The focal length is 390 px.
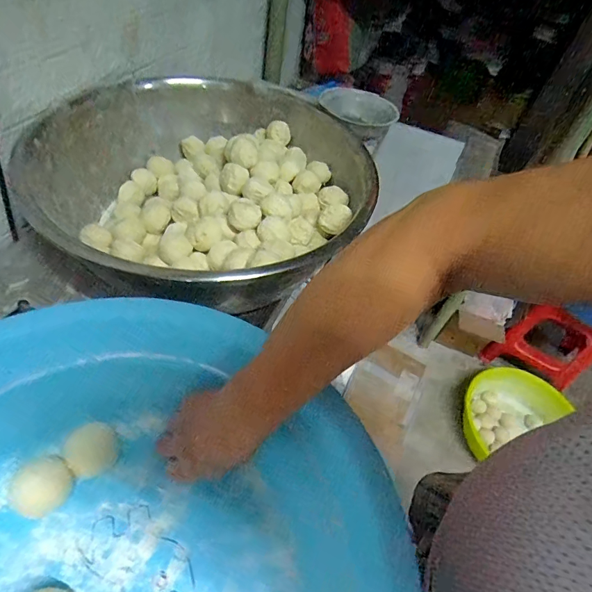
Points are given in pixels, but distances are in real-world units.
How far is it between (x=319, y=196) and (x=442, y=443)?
1278 millimetres

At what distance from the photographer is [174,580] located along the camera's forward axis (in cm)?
42.8

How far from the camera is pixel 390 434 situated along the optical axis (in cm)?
154.9

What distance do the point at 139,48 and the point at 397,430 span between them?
1.493 meters

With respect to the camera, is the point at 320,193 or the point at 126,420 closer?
the point at 126,420

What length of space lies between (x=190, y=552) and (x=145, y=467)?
0.110 meters

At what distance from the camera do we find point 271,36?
1.115 metres

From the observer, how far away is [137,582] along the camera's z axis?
1.388 ft

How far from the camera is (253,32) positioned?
107.2cm

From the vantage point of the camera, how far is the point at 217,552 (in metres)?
0.446

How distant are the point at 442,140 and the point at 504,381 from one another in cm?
117.3

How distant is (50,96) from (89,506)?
2.009 ft

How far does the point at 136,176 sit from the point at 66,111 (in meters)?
0.157

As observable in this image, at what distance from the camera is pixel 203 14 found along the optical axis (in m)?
0.851

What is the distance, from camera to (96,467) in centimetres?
46.4

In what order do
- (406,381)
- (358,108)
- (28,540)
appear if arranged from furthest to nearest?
(406,381), (358,108), (28,540)

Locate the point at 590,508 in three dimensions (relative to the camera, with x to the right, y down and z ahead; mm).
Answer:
(182, 131, 246)

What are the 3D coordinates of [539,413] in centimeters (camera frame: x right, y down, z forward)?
(106.3, 51.3, 173.1)

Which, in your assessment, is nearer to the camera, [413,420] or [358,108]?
[358,108]

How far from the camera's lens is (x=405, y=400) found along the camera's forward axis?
1756 mm

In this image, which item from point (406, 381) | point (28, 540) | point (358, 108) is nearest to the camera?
point (28, 540)

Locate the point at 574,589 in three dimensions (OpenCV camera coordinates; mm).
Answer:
(170, 179, 244)

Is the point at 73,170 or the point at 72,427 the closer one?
the point at 72,427
